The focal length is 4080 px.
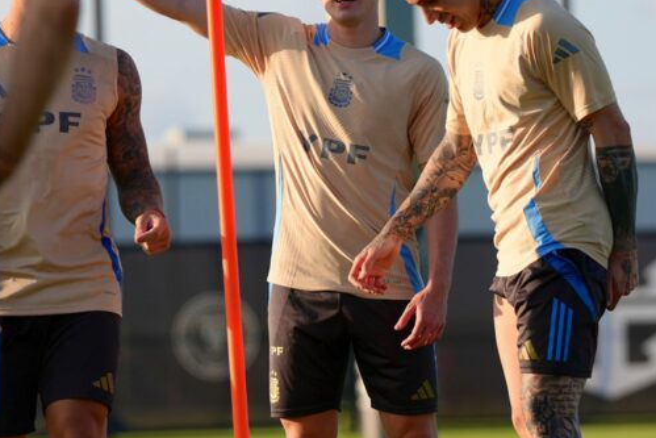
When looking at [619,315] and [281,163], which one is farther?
[619,315]

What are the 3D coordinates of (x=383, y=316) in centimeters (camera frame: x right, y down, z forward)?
(19, 34, 1408)

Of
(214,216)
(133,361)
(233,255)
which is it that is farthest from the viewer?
(214,216)

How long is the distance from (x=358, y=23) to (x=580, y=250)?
5.80ft

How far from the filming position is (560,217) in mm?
12849

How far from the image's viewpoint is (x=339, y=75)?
46.5 ft

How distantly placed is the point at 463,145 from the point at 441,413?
30.2m

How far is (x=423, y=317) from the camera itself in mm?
13605

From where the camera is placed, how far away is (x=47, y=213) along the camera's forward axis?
1274 centimetres

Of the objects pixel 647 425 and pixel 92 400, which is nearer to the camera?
pixel 92 400

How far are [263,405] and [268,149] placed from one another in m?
34.4

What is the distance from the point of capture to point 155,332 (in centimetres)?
4378

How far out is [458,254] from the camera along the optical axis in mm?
44482

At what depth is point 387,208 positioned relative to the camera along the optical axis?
14.2 metres

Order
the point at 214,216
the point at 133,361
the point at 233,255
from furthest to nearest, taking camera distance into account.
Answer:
1. the point at 214,216
2. the point at 133,361
3. the point at 233,255

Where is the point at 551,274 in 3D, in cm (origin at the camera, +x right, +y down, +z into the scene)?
(70, 17, 1278)

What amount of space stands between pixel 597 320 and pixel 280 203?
1.86 meters

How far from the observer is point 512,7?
1313cm

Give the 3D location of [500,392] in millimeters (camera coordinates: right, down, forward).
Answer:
(1888, 1903, 44658)

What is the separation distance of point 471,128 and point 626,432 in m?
30.5

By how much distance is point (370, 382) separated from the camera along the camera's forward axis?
1418cm

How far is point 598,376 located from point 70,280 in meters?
32.3
